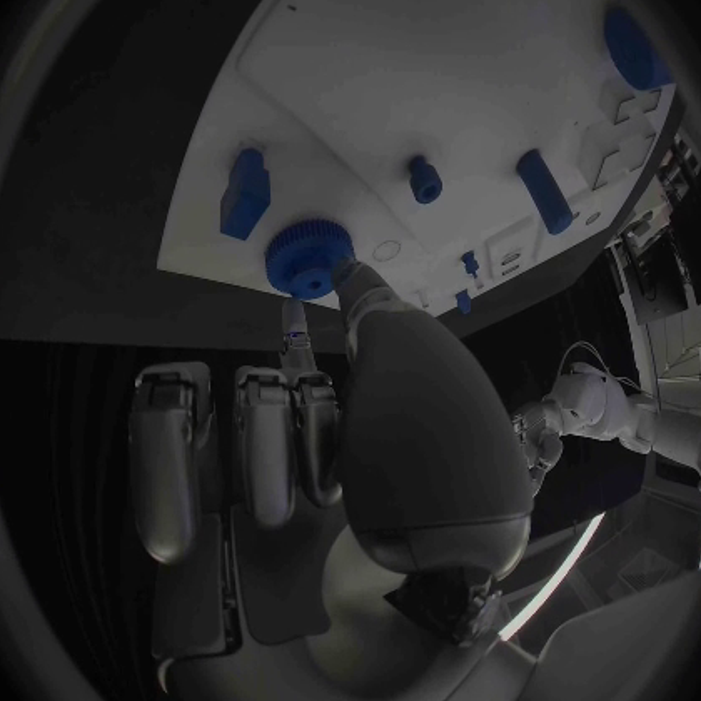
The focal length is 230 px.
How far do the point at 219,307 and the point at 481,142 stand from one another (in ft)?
0.709

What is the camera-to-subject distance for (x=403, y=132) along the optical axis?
7.1 centimetres

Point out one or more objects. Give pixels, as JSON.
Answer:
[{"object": "board", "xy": [384, 82]}]

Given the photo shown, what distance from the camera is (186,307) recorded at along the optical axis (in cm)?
16.3

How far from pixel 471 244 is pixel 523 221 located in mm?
57

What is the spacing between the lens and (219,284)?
155mm

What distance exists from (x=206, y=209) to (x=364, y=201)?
88 mm

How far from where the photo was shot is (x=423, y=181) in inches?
3.19

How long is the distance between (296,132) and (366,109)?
3.2cm

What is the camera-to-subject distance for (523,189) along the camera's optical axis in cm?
10.7

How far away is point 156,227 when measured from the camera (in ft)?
0.296

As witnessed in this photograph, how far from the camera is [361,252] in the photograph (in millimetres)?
165

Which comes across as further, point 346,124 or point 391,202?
point 391,202

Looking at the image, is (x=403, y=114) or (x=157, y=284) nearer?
(x=403, y=114)

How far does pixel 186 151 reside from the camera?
0.068 meters

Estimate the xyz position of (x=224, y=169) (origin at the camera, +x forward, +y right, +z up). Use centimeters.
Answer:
(7.7, -5.6, 6.4)

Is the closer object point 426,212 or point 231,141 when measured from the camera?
point 231,141

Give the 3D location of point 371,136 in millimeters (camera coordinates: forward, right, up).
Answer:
(70, 8, 66)
